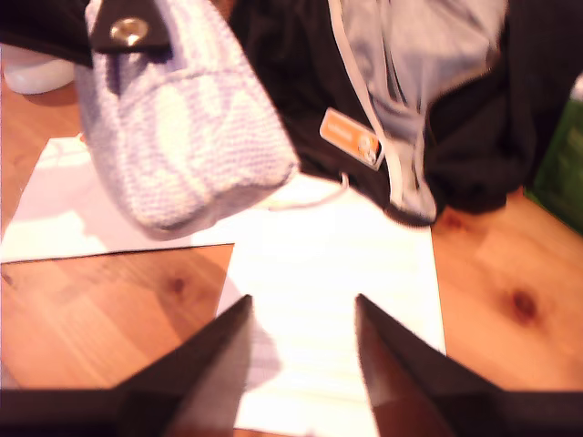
<question>Guess how far the paper sheet at (338, 263) is from the lens.
A. 15.3 centimetres
B. 30.3 centimetres
C. 42.7 centimetres
D. 21.6 centimetres</question>
<answer>C</answer>
<question>How far does the camera sit from the spot at pixel (425, 41)?
A. 46.6 centimetres
B. 74.4 centimetres
C. 29.2 centimetres</question>
<answer>A</answer>
<question>At what distance from the camera does the spot at pixel (424, 162) appear?
A. 130.2 centimetres
B. 48.1 centimetres
C. 79.1 centimetres
D. 29.3 centimetres</question>
<answer>B</answer>
<question>Checking: how far is the spot at pixel (32, 201) from my camera right now?
A. 23.9 centimetres
B. 50.3 centimetres
C. 5.4 centimetres
D. 11.3 centimetres</question>
<answer>B</answer>
<question>Relative to the spot at pixel (208, 401), how far back does the spot at pixel (293, 339) sit?
A. 28.7 centimetres
B. 45.5 centimetres</question>
<answer>A</answer>
<question>the spot at pixel (282, 357) further than 60 centimetres from cam
A. Yes
B. No</question>
<answer>B</answer>
<question>Depth of the spot at pixel (297, 419) from the viewer?
A. 187.5 centimetres
B. 33.1 centimetres
C. 59.0 centimetres
D. 105.2 centimetres</question>
<answer>B</answer>
<question>Measure the spot at pixel (424, 162) to the spot at pixel (32, 201), straight line.
A. 185.2 centimetres
B. 366.8 centimetres
C. 93.5 centimetres
D. 47.2 centimetres</question>
<answer>D</answer>
